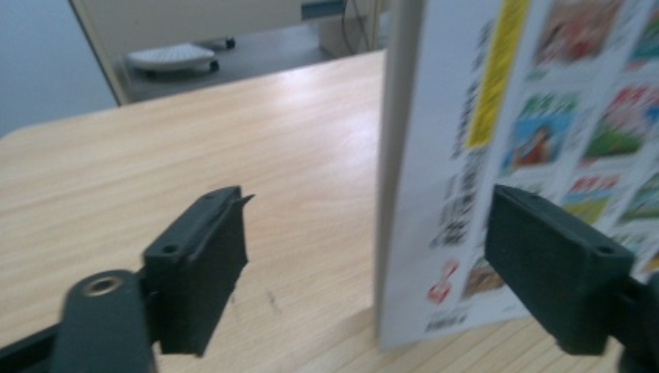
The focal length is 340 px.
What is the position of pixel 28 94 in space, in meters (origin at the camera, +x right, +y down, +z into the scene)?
(-1.016, -0.313, 1.130)

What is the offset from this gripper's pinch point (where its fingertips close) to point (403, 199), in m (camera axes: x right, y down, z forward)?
(0.018, -0.003, 0.013)

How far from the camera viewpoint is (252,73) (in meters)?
1.781

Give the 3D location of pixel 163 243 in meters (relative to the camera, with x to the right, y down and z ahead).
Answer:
(-0.032, 0.011, 0.064)

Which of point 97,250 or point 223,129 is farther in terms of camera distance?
point 223,129

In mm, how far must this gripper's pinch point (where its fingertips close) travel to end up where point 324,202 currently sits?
146

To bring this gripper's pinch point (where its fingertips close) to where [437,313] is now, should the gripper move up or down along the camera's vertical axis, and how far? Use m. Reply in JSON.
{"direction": "down", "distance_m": 0.056}

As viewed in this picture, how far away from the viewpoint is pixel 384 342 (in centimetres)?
17.2

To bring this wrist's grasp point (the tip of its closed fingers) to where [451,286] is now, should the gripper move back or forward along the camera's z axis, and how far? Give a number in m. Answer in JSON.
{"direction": "forward", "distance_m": 0.046}

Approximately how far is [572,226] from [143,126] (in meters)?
0.367

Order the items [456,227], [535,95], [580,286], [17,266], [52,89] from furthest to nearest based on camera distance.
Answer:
[52,89], [17,266], [456,227], [535,95], [580,286]

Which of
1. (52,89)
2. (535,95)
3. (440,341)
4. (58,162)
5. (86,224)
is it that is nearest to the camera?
(535,95)

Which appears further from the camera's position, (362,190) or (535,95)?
(362,190)

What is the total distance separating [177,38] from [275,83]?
113.1 centimetres

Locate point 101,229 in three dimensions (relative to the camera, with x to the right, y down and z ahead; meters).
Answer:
(-0.162, 0.030, 0.238)

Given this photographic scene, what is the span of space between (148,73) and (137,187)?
1824 millimetres

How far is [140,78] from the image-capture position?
1.747 metres

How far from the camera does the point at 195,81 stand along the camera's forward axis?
5.642 ft

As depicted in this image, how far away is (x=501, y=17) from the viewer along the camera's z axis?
0.098m

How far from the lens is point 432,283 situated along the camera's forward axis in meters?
0.156

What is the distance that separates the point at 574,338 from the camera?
70 mm

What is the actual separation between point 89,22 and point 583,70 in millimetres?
1421

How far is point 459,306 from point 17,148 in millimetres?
395

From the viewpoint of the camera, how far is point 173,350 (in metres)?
0.065

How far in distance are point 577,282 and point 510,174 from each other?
70mm

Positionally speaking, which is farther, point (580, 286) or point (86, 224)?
point (86, 224)

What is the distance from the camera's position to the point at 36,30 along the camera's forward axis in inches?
41.16
